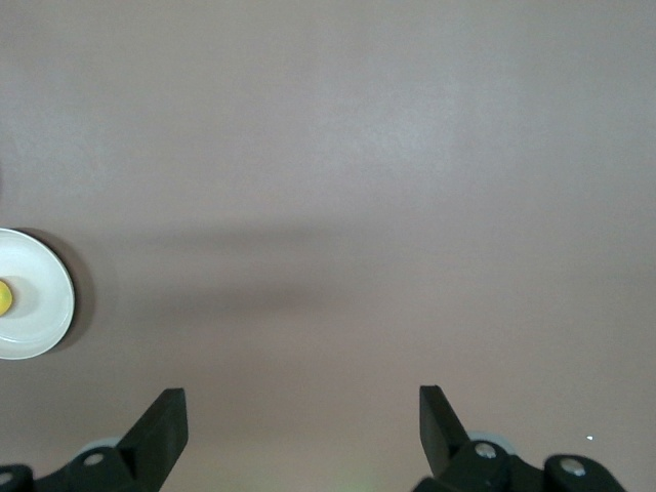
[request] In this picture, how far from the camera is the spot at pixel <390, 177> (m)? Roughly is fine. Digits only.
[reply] 0.55
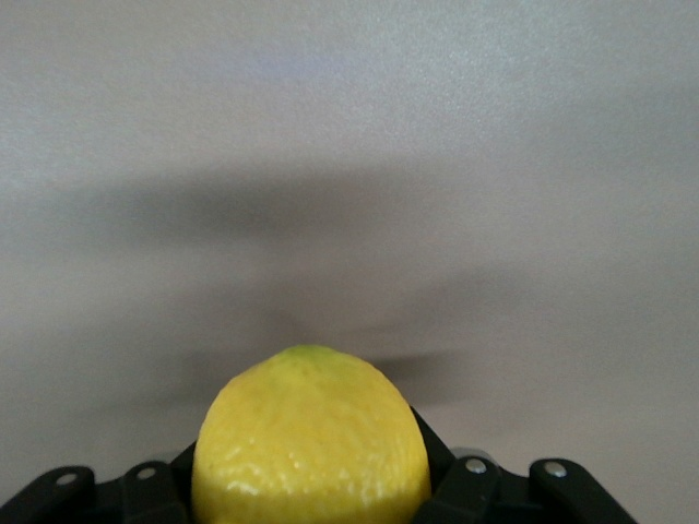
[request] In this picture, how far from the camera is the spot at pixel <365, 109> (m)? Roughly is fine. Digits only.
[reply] 0.15
